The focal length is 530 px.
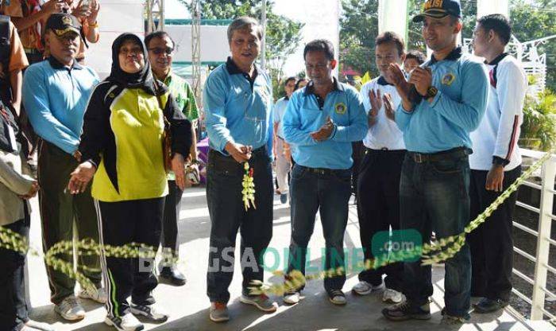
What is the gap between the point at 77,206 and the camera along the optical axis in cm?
313

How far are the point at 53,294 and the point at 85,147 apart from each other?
1.01 metres

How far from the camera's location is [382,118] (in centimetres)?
340

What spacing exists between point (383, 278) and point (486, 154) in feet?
4.11

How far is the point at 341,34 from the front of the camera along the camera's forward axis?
112ft

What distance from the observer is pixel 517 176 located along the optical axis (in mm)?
3127

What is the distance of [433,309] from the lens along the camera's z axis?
3184 millimetres

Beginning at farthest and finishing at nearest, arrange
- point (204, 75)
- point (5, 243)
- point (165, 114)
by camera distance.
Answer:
point (204, 75), point (165, 114), point (5, 243)

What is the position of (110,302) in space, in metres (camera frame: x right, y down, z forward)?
(-0.90, 0.74, 2.83)

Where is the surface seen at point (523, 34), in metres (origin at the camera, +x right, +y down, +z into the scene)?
(8.61, -4.59, 18.52)

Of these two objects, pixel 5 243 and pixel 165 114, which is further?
pixel 165 114

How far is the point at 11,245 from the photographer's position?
247 cm

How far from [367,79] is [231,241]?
152 inches

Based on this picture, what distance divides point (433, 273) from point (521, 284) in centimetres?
186

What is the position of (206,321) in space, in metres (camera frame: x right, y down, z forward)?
(-0.41, 0.90, 3.04)

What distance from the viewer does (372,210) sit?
3.44 meters

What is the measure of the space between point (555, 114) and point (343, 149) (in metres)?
7.18

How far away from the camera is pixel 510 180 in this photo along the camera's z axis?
3.10m

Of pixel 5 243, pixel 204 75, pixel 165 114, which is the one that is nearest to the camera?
pixel 5 243

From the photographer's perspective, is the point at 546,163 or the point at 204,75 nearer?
the point at 546,163

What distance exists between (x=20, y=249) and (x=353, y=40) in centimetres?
3361

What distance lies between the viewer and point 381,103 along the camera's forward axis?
3.38m
